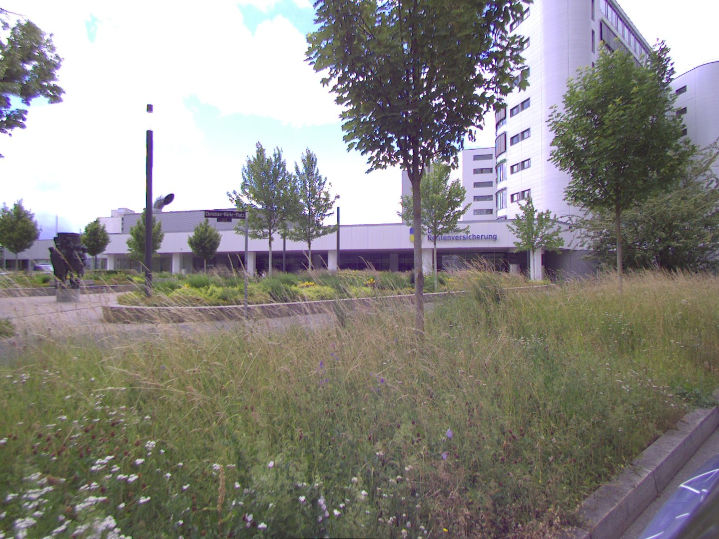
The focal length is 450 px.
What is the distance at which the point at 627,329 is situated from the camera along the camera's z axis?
6.88m

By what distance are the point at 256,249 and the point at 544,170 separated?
31611 millimetres

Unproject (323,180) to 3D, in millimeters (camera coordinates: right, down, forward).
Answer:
(-1901, -4422, 22930)

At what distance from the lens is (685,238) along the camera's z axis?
17143 mm

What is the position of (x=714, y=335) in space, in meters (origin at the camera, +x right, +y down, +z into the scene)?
(5.54, 1.00, 7.29)

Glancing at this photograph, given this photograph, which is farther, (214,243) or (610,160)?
(214,243)

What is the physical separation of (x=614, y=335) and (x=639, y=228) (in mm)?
14042

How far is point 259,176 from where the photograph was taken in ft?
63.6

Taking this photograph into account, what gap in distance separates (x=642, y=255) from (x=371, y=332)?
64.0ft

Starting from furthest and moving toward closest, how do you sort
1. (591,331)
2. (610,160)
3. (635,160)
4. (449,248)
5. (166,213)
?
(166,213)
(449,248)
(610,160)
(635,160)
(591,331)

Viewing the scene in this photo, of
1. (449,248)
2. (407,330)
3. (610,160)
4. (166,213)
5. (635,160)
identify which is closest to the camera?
(407,330)

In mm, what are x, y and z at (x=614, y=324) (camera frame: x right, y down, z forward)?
(3846, 805, 6988)

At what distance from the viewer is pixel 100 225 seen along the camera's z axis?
36179mm

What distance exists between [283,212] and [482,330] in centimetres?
1502

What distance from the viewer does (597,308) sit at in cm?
758

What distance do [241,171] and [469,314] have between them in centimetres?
1624

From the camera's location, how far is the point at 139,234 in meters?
33.5

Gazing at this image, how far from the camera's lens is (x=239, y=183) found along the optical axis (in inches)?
792

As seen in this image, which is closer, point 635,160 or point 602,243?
point 635,160

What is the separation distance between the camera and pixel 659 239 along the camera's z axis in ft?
59.7

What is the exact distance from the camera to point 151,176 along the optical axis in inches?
522

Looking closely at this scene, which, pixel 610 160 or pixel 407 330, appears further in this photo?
pixel 610 160

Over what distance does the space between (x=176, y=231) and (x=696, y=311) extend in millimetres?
50666
